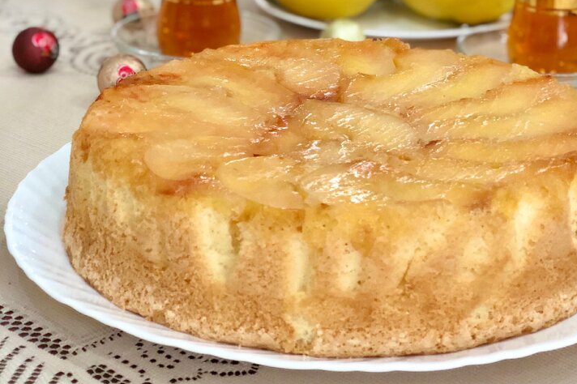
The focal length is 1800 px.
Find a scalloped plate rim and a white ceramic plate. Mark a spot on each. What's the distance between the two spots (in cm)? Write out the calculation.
Scalloped plate rim: pixel (301, 361), depth ≈ 78.1 cm
White ceramic plate: pixel (375, 18), depth ≈ 118.9 cm
Offset in the image plane ≈ 13.9 cm
Depth offset = 118.9 - 78.1 = 40.8 cm
Distance = √(offset in the image plane² + depth offset²) = √(13.9² + 40.8²) = 43.1 cm
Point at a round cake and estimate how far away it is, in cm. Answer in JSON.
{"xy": [344, 198], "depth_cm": 80.2}
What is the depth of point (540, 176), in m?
0.820
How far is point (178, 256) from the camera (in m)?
0.806
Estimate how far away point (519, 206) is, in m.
0.809
